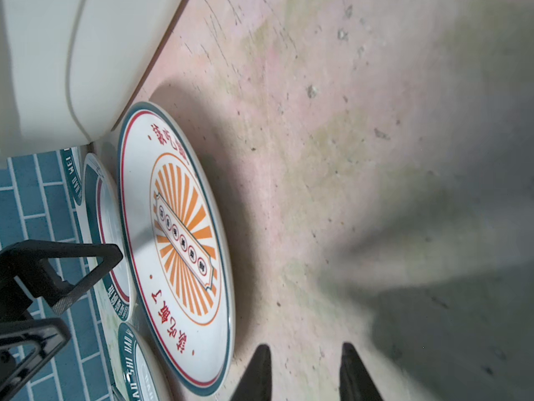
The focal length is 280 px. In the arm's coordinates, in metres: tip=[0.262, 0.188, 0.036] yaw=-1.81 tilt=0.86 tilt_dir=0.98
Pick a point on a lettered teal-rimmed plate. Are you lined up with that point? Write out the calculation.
Lettered teal-rimmed plate: at (175, 240)
Spot straight below the gripper: (340, 324)
Error right in the image ≈ -0.144 m
Error up in the image ≈ -0.003 m
Image right, in the arm's axes = (cos(yaw), sin(yaw)) = (cos(-1.81), sin(-1.81)) = (-0.237, -0.972)
Image up, in the arm's axes = (-sin(yaw), cos(yaw)) = (0.972, -0.237)
Move = error right · image right + error up · image up = -0.144 · (-0.237, -0.972) + (-0.003) · (0.972, -0.237) = (0.031, 0.141) m
Goal = tip + move = (0.262, 0.188) + (0.031, 0.141) = (0.293, 0.329) m
Distance to move = √(0.031² + 0.141²) = 0.144 m
Lined up (within 0.02 m)? 0.144 ≥ 0.02, so no
